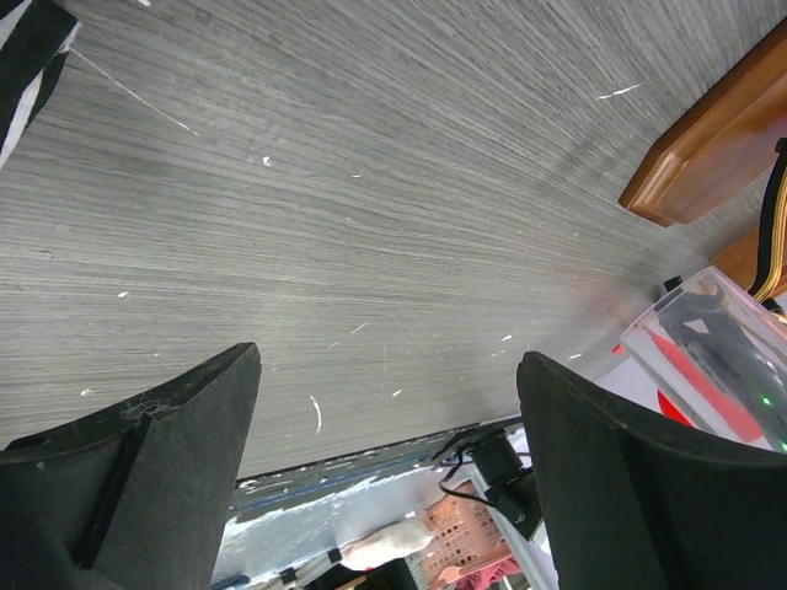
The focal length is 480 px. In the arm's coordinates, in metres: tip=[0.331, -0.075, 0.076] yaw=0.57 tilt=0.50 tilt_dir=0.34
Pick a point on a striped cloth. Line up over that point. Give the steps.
Striped cloth: pixel (37, 30)
Going straight down, the gripper lands at: (304, 210)
Error right in the image ≈ -0.049 m
Error up in the image ≈ 0.083 m
Image right, in the arm's axes = (cos(yaw), sin(yaw)) = (cos(0.57), sin(0.57)) = (0.842, 0.540)
Image up, in the arm's axes = (-sin(yaw), cos(yaw)) = (-0.540, 0.842)
Move = error right × image right + error up × image up = -0.049 × (0.842, 0.540) + 0.083 × (-0.540, 0.842) = (-0.086, 0.043) m
Goal = tip + move = (0.331, -0.075) + (-0.086, 0.043) = (0.245, -0.032) m
Length of the move = √((-0.086)² + 0.043²) = 0.096 m
Lined up already (within 0.02 m)? 0.096 ≥ 0.02, so no
